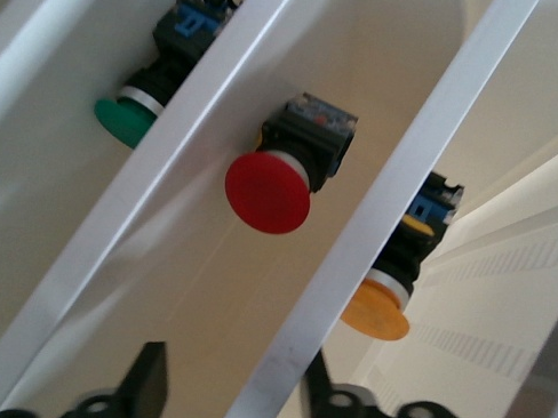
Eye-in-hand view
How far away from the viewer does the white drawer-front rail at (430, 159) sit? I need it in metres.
0.129 metres
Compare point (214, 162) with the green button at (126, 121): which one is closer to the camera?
Point (214, 162)
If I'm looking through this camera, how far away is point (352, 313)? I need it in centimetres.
18.8 centimetres
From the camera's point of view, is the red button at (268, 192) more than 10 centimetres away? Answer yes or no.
Yes
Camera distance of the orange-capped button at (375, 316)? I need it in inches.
7.3 inches
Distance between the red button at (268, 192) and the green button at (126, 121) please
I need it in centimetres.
7.6 centimetres
